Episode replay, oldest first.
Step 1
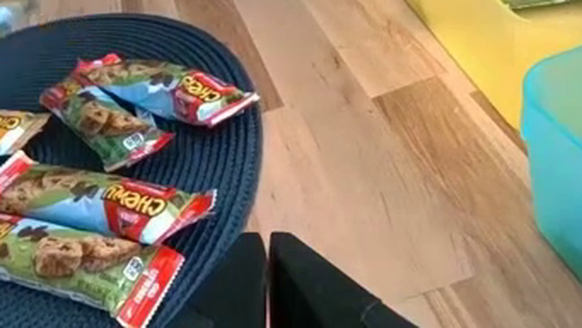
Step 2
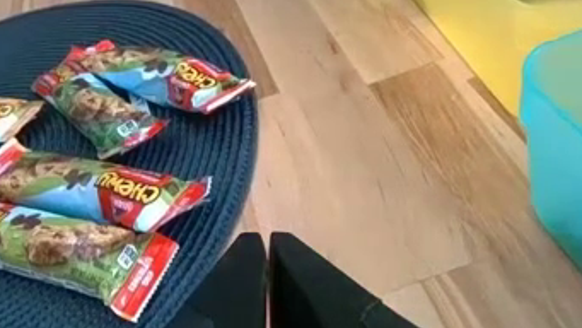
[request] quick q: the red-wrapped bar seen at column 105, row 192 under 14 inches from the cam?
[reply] yes
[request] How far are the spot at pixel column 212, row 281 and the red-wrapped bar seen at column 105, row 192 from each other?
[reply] 8 inches
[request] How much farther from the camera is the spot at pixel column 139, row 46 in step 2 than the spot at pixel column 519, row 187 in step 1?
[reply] 5 inches
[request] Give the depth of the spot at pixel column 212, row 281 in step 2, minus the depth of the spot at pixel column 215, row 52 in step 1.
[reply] -11 inches
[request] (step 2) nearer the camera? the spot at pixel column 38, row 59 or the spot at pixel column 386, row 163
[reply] the spot at pixel column 386, row 163
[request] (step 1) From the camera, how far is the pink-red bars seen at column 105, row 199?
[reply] 10 inches
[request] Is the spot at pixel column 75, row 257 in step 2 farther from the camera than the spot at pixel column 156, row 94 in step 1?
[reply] no
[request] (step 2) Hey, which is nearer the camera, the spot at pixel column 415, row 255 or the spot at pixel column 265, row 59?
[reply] the spot at pixel column 415, row 255
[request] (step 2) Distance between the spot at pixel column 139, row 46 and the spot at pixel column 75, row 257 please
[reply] 7 inches
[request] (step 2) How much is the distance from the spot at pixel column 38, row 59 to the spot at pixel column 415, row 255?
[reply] 12 inches
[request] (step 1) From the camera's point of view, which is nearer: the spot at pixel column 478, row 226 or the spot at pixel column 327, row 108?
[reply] the spot at pixel column 478, row 226
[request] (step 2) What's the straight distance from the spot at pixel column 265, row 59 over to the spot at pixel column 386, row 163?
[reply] 4 inches
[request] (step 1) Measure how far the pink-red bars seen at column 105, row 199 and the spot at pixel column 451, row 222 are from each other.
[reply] 6 inches
